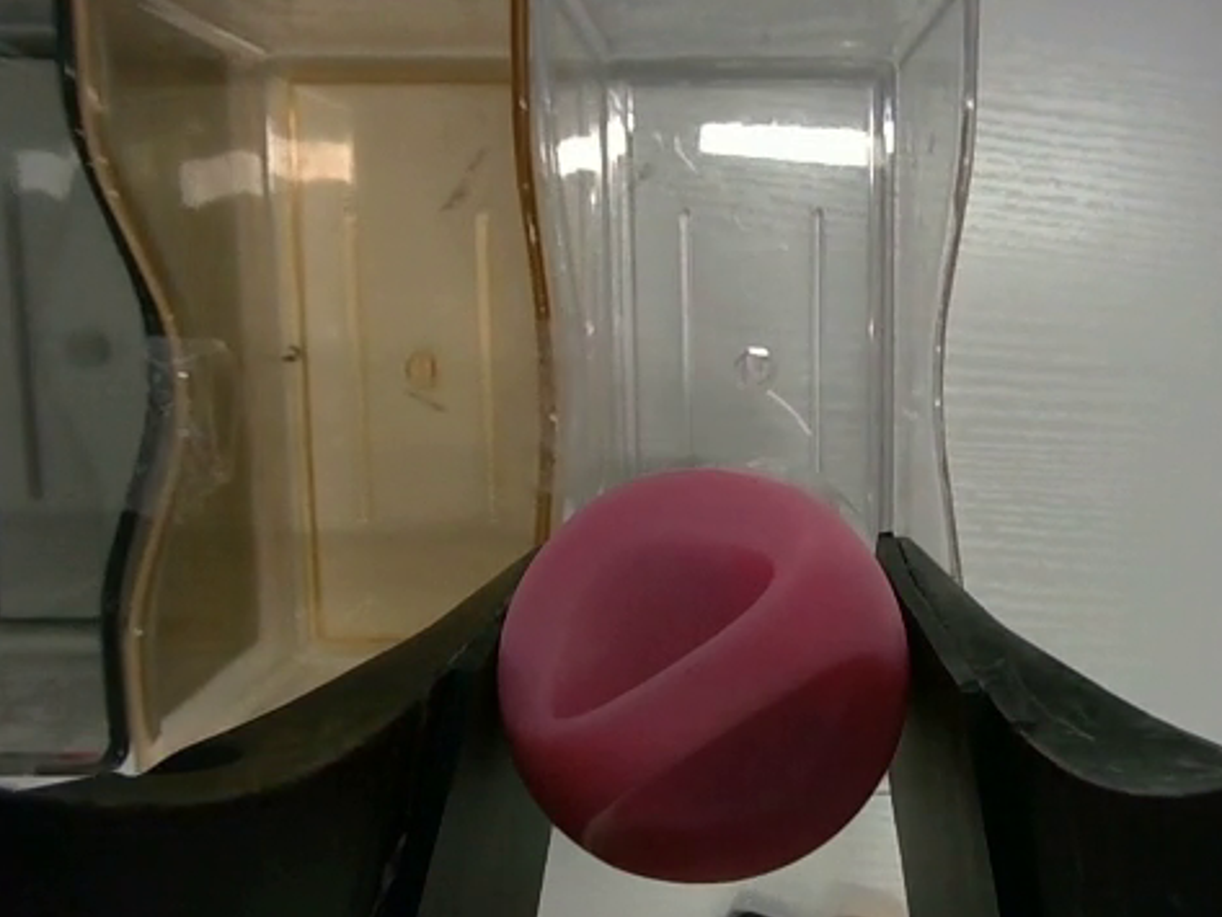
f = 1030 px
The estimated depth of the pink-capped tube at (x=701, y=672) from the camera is 9.9 centimetres.
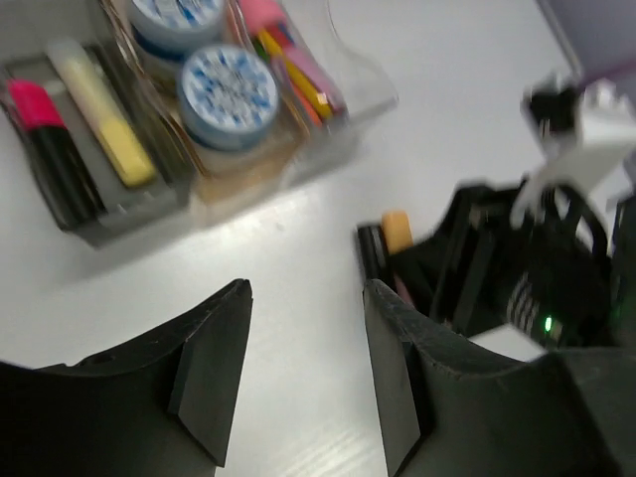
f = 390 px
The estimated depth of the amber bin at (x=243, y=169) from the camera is 26.7 centimetres.
